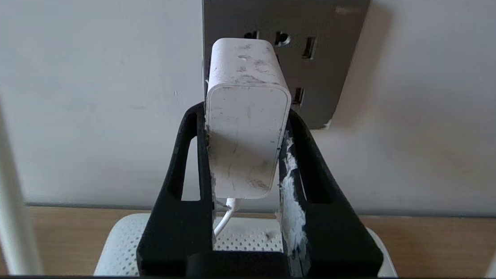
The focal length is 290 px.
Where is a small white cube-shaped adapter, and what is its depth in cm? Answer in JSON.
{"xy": [246, 118], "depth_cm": 11.0}
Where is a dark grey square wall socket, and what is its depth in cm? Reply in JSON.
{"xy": [313, 42], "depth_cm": 17.7}
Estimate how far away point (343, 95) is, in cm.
21.1
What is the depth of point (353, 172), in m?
0.262
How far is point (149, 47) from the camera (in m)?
0.193
